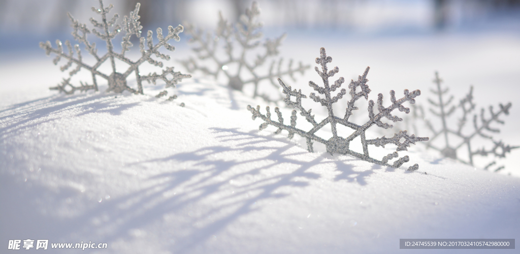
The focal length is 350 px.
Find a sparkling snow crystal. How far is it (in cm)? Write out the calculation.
Location: (333, 120)
Opposite edges: (247, 105), (427, 138)
Size in pixels = √((427 - 247)² + (138 - 105)²) = 183 px
True size ≈ 9.3 cm
Distance = focal length · true size / size in pixels = 350 · 9.3 / 183 = 17.8 cm
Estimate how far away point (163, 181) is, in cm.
13.8
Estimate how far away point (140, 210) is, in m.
0.126
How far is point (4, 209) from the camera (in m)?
0.127
